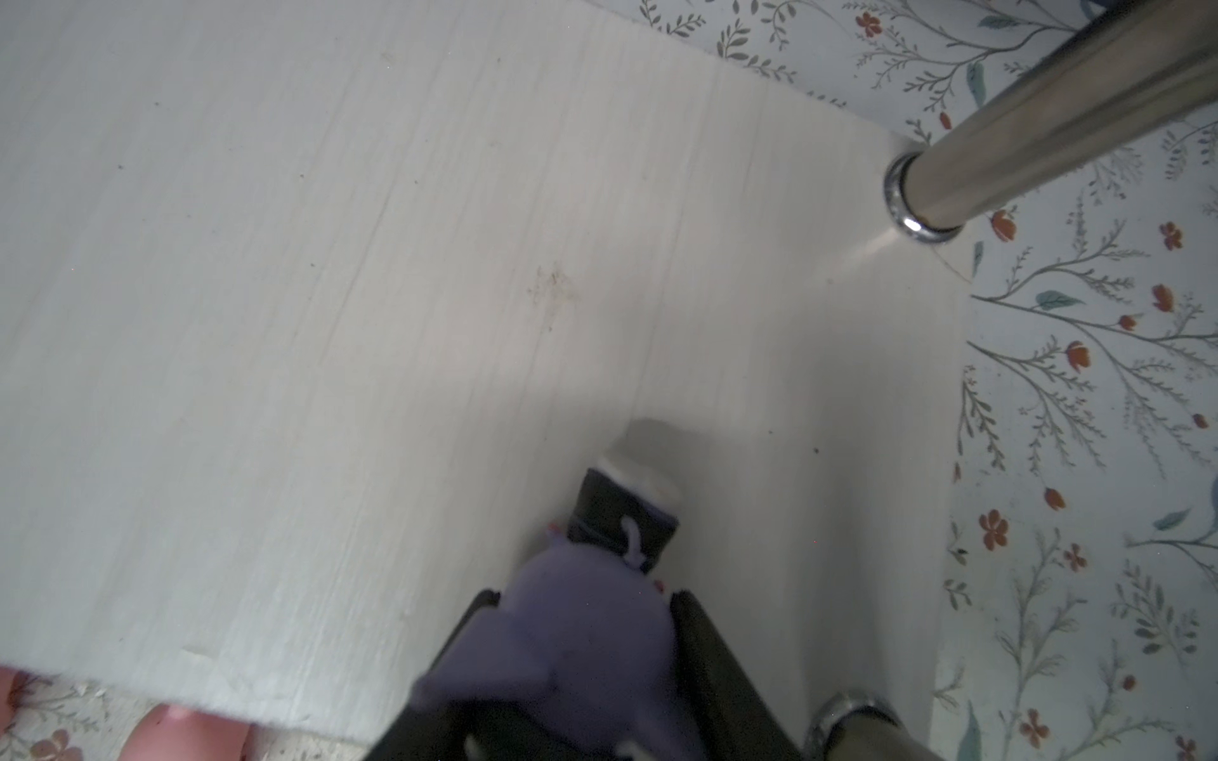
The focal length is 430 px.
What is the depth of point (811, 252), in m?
0.133
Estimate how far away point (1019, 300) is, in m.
0.224
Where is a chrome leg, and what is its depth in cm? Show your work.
Location: (1054, 111)
Endpoints: (1033, 67), (1083, 165)
Apparent size = √((1083 - 1033)² + (165 - 67)²) = 110 px
True size ≈ 2.6 cm
Distance from the camera = focal length × true size / apparent size = 430 × 2.6 / 110 = 10.2 cm
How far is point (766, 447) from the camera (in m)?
0.120
